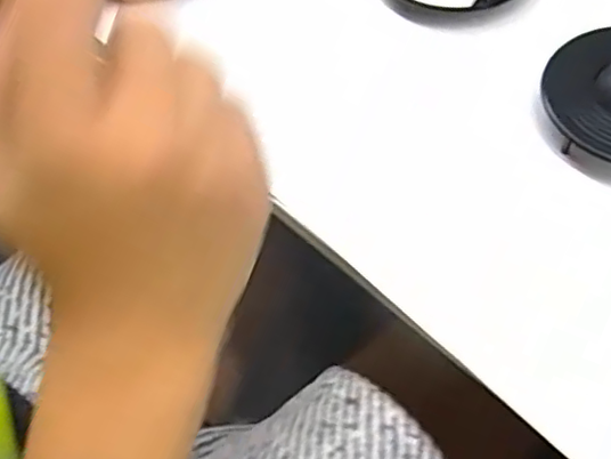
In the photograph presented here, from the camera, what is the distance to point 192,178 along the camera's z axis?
8.90 inches

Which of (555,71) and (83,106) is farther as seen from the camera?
(555,71)

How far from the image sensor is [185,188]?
226mm

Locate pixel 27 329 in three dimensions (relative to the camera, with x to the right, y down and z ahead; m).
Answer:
(-0.188, 0.070, 0.503)

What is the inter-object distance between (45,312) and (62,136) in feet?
1.071

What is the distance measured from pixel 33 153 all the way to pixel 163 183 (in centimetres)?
3.7

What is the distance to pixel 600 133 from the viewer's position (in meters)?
0.326

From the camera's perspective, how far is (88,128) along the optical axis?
0.708ft

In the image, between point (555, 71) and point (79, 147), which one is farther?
point (555, 71)

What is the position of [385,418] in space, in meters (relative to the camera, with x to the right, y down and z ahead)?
(0.046, 0.108, 0.385)

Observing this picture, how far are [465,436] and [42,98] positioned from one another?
1.378 feet

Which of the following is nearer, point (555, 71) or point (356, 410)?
point (555, 71)

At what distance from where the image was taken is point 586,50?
0.351m

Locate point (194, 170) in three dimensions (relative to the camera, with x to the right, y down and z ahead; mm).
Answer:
(-34, -18, 226)

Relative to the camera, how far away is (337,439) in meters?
0.384

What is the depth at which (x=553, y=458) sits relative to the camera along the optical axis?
48.6 cm

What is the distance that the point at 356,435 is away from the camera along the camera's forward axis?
0.383 m

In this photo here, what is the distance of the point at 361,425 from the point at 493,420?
0.170 metres

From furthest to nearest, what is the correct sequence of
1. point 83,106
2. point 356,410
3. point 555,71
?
point 356,410 > point 555,71 > point 83,106

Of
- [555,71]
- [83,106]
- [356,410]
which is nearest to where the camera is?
[83,106]

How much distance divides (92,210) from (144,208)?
0.015 m

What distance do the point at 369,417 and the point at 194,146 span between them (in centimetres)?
22.2

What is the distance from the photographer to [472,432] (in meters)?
0.518
